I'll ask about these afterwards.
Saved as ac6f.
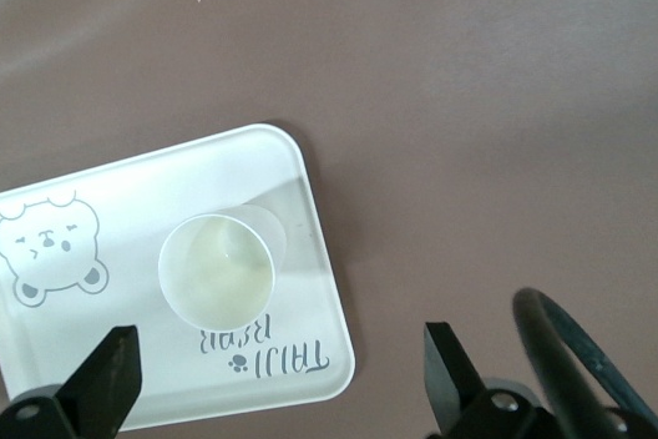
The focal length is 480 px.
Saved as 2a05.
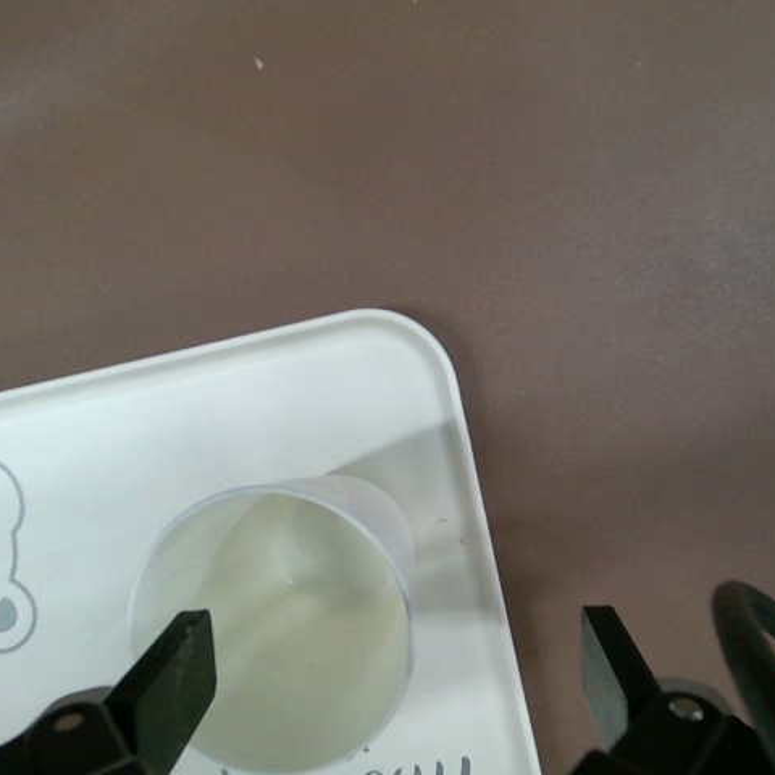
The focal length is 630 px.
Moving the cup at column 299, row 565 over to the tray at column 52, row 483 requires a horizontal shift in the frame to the left.
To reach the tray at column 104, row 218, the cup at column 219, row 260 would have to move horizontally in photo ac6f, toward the left.
